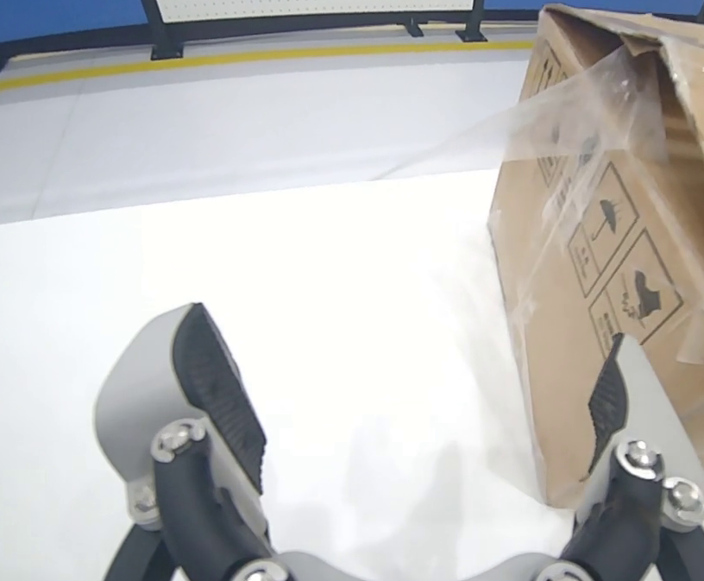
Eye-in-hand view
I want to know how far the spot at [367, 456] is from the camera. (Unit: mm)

236

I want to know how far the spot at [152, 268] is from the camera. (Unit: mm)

334

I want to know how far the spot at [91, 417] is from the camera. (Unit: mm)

263

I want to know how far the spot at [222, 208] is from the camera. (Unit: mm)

372

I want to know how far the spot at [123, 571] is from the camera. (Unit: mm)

73

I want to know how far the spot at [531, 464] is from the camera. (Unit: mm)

225

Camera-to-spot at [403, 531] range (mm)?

209

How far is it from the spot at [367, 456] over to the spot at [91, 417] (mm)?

169

